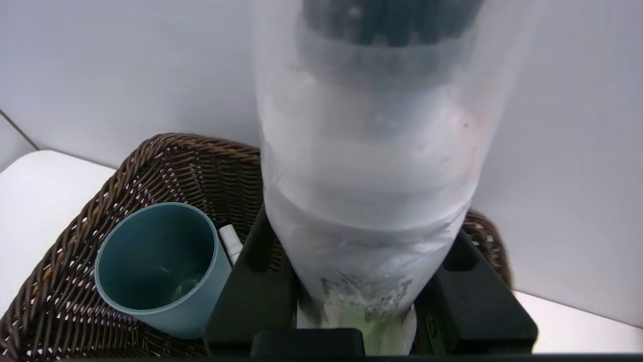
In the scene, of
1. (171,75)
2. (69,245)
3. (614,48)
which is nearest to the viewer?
(614,48)

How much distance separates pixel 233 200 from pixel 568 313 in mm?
338

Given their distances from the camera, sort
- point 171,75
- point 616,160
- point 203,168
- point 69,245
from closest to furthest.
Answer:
point 616,160, point 69,245, point 171,75, point 203,168

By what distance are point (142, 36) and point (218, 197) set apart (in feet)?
0.49

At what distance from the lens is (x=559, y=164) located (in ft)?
0.70

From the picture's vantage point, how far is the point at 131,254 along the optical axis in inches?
8.89

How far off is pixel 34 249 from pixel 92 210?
0.17 meters

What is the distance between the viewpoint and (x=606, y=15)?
0.15 metres

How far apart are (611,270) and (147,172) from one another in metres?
0.39

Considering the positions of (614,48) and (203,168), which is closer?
(614,48)

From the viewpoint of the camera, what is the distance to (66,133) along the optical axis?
14.71 inches

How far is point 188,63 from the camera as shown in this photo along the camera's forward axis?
24.7cm

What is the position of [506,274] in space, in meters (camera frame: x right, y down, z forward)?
(0.132, 0.067, 0.225)

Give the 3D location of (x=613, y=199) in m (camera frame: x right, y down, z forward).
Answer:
(0.200, 0.014, 0.218)

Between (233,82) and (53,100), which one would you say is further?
(53,100)

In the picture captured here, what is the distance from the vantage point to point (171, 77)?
0.864 feet

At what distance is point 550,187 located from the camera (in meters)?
0.23

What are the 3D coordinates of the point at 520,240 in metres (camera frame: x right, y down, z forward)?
(0.170, 0.052, 0.270)

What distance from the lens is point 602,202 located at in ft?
0.73

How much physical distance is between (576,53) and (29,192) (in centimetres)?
52.3

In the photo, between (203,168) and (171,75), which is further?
(203,168)

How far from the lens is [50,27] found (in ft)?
0.85

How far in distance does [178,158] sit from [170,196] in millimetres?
39
